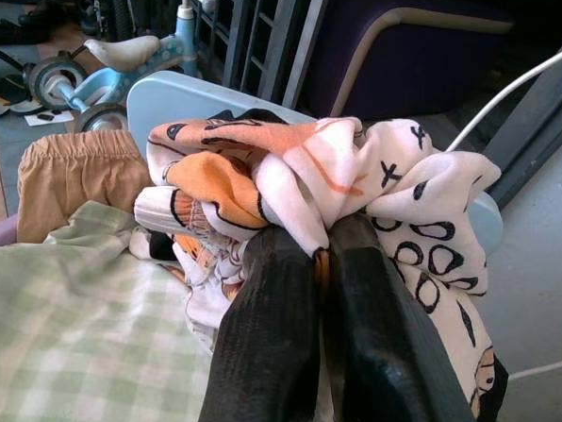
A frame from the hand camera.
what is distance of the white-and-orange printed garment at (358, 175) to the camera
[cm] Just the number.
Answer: 8.7
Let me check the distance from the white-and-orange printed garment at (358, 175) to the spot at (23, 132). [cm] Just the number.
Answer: 131.0
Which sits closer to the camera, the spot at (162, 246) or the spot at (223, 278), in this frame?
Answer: spot at (223, 278)
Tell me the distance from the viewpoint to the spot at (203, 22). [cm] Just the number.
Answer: 132.5
